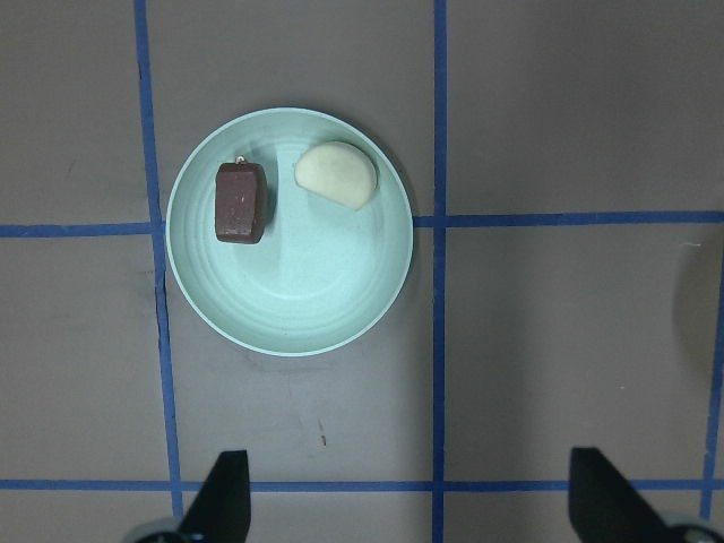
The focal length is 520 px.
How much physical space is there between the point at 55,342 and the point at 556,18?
1.663 ft

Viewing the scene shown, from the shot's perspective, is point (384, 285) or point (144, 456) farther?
point (144, 456)

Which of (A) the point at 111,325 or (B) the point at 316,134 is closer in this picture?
(B) the point at 316,134

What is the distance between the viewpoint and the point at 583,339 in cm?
45.3

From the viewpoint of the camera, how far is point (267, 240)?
44.5cm

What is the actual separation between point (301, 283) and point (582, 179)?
0.25m

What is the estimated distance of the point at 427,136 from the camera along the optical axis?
0.43m

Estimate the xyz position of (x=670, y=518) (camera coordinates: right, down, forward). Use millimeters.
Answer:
(276, 226, 473)

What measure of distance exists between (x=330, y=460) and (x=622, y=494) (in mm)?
389

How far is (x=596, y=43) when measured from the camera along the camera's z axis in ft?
1.37

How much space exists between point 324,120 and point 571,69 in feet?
0.67

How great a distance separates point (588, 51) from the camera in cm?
41.9

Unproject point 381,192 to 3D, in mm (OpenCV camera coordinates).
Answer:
(12, -64, 429)

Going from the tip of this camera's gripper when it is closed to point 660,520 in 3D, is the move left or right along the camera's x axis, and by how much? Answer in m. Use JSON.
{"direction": "right", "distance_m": 0.052}

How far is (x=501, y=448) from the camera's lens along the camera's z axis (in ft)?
1.54

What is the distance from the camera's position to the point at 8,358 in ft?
1.55

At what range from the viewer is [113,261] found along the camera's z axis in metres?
0.46

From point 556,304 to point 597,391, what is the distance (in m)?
0.09

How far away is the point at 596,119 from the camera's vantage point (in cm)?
42.6

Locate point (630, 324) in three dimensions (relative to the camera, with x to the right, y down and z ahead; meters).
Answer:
(0.227, 0.046, 0.450)

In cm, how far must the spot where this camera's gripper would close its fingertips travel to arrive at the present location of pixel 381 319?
29.6

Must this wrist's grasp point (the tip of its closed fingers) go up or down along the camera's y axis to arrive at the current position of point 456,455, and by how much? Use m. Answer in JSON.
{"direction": "down", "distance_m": 0.108}

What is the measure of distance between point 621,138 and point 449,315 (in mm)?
202

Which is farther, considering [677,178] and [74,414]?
[74,414]

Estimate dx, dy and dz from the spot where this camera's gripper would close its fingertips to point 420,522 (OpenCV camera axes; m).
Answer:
(0.037, 0.174, 0.322)
